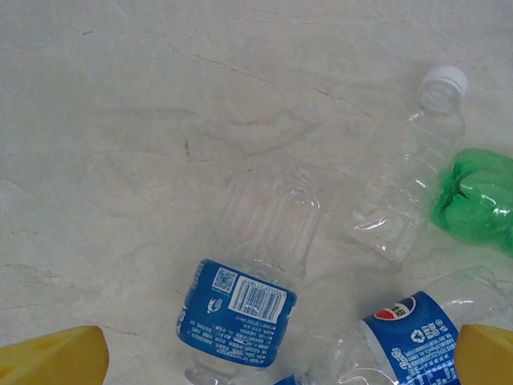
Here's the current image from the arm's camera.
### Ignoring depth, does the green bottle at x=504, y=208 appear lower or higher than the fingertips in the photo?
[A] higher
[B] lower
A

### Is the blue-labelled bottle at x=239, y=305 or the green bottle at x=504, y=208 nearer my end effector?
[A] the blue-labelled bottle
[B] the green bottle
A

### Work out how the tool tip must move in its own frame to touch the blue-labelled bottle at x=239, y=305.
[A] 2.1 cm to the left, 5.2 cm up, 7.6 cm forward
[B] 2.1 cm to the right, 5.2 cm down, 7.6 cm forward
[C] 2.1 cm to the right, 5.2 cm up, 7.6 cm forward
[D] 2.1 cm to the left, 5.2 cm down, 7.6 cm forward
D

